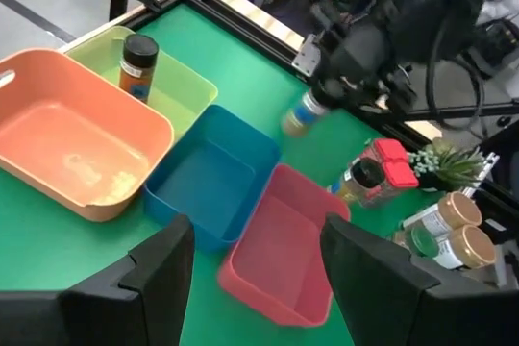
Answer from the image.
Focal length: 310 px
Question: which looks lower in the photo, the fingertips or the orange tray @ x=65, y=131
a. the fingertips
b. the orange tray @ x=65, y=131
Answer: a. the fingertips

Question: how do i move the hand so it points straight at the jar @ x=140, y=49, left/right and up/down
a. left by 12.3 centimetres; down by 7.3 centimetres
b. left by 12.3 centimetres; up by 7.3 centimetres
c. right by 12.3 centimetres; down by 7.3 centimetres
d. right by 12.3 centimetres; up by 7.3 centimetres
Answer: b. left by 12.3 centimetres; up by 7.3 centimetres

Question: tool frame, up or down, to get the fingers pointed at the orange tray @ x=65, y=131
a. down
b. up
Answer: a. down

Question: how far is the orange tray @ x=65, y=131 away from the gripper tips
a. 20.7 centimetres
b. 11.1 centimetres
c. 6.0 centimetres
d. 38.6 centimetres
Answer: d. 38.6 centimetres

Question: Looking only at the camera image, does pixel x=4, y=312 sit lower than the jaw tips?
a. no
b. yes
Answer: b. yes

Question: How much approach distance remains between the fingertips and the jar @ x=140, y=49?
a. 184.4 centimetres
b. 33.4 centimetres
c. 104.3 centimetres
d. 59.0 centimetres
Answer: b. 33.4 centimetres

